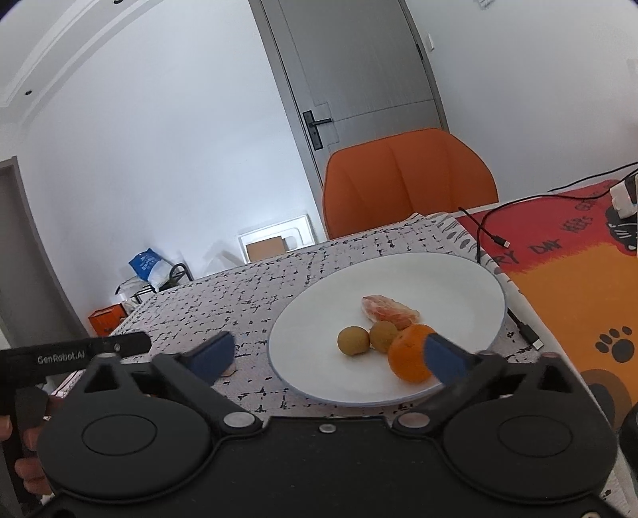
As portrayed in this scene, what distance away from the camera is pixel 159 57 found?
1347mm

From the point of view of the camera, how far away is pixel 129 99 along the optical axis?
4.747 feet

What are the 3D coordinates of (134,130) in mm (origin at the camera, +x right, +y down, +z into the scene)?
(-1296, -890, 1539)

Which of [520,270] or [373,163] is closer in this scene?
[520,270]

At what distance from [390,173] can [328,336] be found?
603 mm

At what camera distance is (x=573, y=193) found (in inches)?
16.70

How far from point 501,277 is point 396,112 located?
1518 mm

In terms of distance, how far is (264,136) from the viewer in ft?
5.191

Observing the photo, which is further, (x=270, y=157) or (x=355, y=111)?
(x=270, y=157)

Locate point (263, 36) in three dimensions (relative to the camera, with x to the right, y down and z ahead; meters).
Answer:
(-0.374, -1.315, 1.322)

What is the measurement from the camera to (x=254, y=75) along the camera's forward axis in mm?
1431

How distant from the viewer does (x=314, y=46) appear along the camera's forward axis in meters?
1.355

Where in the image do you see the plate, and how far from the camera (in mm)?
[439,279], 285 mm

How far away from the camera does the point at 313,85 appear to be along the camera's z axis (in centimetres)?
145.2

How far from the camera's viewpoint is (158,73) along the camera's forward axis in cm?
139.4

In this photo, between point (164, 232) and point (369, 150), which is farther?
point (164, 232)

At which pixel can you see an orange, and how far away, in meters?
(409,353), 0.191 meters

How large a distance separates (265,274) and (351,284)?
214 mm

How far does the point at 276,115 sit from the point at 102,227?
1.575 meters
